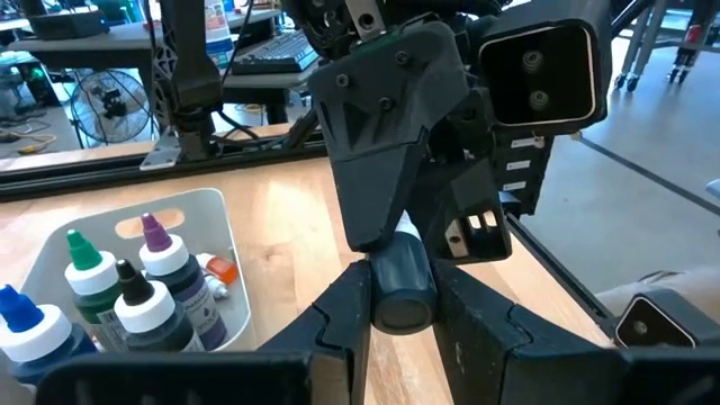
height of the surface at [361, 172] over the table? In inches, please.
Around 7.6 in.
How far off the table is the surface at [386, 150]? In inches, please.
Around 7.8 in.
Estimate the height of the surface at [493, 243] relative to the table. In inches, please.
Around 4.7 in.
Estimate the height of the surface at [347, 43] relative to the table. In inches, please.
Around 8.8 in.
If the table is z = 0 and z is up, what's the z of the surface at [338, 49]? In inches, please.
Around 8.7 in.
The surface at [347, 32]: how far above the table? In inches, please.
Around 8.9 in.
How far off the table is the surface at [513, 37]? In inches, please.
Around 8.7 in.
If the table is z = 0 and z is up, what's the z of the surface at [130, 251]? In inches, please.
Around 1.7 in.
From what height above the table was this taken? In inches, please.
Around 9.8 in.
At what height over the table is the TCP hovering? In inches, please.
Around 6.8 in.
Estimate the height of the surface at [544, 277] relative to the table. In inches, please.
Around 0.0 in.
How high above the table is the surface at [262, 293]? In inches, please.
Around 0.0 in.
